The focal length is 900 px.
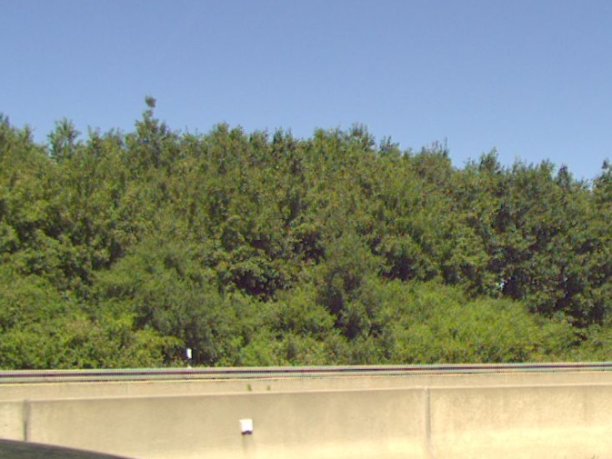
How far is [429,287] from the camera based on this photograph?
40102mm

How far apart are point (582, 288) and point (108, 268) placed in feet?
142

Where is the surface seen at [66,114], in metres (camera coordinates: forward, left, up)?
(56.97, 14.66, 6.67)

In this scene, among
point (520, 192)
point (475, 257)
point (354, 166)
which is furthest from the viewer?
point (520, 192)

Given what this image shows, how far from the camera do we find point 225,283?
3724cm

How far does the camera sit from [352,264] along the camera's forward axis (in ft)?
122

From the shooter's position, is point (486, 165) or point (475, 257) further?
point (486, 165)

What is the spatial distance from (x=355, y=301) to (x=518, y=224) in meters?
33.6

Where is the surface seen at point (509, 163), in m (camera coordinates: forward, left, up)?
(68.80, -15.72, 4.89)

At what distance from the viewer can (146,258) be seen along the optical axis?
113 ft

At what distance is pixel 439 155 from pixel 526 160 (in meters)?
9.15

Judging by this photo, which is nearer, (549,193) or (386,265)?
(386,265)

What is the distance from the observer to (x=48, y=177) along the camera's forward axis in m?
37.4

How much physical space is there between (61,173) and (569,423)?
32.2m

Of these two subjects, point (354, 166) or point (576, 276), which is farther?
point (576, 276)

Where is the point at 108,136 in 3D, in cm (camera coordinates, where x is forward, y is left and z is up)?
(5517, 1175, 528)

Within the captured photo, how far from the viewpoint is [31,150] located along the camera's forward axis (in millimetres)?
43421

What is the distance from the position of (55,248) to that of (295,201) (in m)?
12.1

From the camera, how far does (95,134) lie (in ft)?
174

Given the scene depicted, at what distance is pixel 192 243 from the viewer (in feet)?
125

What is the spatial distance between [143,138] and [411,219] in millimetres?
17990

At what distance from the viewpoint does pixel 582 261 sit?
6502 cm

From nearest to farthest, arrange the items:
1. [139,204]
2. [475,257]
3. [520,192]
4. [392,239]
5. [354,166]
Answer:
[139,204], [392,239], [475,257], [354,166], [520,192]
